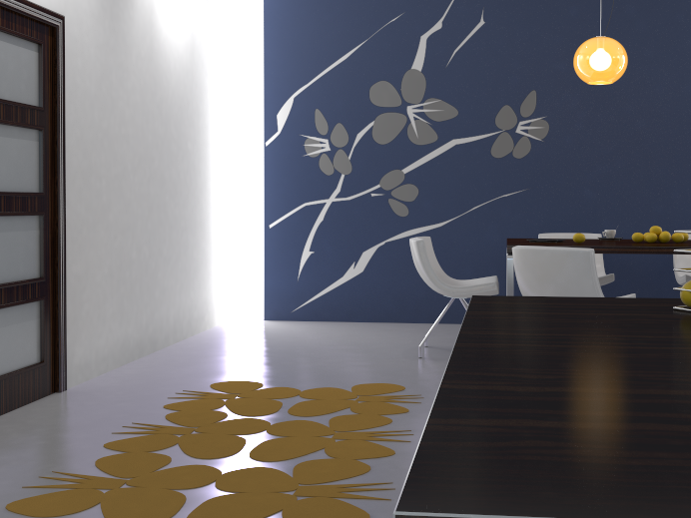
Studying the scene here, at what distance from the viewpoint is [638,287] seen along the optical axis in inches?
288

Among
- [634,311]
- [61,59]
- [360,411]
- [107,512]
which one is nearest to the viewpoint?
[634,311]

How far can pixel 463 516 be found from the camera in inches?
21.1

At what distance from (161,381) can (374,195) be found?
9.92 ft

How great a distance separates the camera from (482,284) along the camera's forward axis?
230 inches

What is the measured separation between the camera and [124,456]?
12.2 feet

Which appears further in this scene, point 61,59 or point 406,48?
point 406,48

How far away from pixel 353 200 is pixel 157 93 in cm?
212

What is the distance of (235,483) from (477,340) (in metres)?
2.33

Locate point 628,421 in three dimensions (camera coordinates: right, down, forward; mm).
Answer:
(244, 140, 753)

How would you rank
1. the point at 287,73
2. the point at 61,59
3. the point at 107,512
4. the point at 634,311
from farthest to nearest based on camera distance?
1. the point at 287,73
2. the point at 61,59
3. the point at 107,512
4. the point at 634,311

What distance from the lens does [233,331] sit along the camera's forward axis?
23.8ft

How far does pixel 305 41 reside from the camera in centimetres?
770

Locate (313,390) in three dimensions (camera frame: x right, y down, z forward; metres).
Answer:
(-0.18, 0.73, 4.95)

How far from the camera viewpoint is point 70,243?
5.07 meters

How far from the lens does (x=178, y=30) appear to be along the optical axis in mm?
6598

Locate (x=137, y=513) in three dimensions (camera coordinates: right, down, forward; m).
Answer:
(-0.69, 0.85, 3.05)

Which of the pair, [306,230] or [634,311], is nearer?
[634,311]

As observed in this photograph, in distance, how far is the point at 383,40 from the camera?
7.57m

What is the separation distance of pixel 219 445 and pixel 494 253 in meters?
4.17

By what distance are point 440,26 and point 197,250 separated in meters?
2.78

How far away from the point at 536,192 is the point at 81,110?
12.7ft
